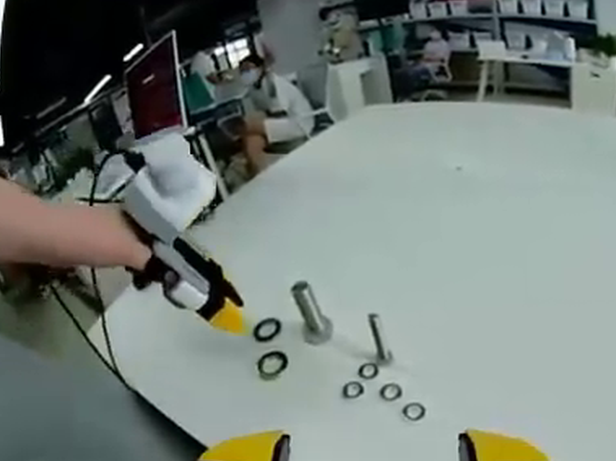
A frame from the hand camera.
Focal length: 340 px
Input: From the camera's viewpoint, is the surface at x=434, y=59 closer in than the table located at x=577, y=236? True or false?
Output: false
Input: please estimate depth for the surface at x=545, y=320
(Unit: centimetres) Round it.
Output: 27 centimetres
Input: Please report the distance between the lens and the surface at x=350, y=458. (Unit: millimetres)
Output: 226 millimetres
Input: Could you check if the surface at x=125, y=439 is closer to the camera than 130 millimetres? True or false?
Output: false
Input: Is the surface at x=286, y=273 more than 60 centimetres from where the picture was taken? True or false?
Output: false
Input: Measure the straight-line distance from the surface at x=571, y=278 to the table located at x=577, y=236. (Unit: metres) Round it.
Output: 0.09 metres
